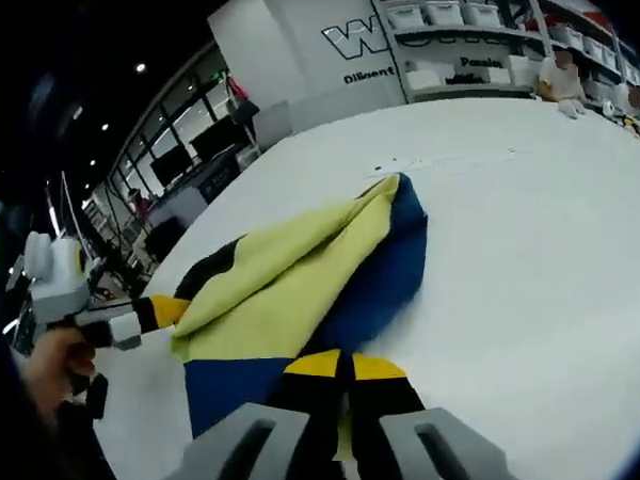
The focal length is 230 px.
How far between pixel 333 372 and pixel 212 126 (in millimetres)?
3524

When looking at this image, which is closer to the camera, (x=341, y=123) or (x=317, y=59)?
(x=341, y=123)

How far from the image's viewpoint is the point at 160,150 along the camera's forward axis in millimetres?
3432

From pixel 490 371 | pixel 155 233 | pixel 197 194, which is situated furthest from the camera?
pixel 155 233

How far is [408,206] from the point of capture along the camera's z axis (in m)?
0.182

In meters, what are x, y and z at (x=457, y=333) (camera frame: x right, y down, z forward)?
(0.087, 0.060, 0.115)

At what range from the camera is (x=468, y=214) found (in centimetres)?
18.6

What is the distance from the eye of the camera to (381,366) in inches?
3.38

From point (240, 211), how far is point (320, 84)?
7.470ft

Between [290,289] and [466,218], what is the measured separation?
175 millimetres

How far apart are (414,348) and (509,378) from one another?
0.068m

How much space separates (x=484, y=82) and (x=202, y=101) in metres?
3.749

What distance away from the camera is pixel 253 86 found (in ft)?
6.359

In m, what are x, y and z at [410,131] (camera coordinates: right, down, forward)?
(0.195, -0.244, 0.431)

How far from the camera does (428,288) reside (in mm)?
150

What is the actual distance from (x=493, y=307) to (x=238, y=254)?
217 millimetres

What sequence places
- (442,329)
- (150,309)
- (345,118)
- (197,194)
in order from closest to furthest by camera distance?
(442,329) < (150,309) < (345,118) < (197,194)

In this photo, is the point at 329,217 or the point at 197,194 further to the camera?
the point at 197,194

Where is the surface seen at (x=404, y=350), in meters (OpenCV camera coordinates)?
(0.053, 0.071, 0.124)

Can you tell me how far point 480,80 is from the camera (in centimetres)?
118.2

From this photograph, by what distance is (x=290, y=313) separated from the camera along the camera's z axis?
139 mm

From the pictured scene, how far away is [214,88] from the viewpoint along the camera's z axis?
8.496 feet

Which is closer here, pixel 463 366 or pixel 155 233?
pixel 463 366
